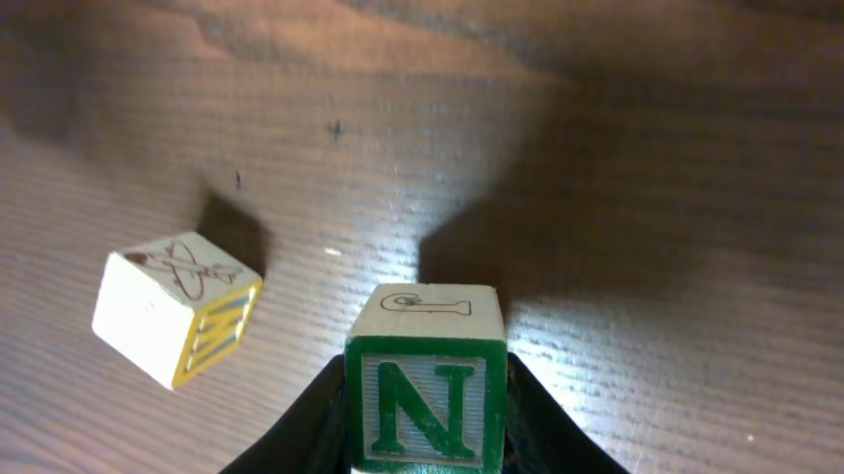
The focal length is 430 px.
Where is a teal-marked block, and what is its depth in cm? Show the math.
Position in the image: (426, 346)
Opposite edges: (346, 378), (505, 378)
Size in pixels = 505 − 346 = 159 px
True size ≈ 2.9 cm
Depth = focal length × true size / size in pixels = 430 × 2.9 / 159 = 7.8 cm
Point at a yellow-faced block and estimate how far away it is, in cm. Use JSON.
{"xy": [180, 291], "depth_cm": 11.4}
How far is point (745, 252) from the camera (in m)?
0.095
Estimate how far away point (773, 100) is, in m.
0.089
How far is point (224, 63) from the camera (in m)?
0.127
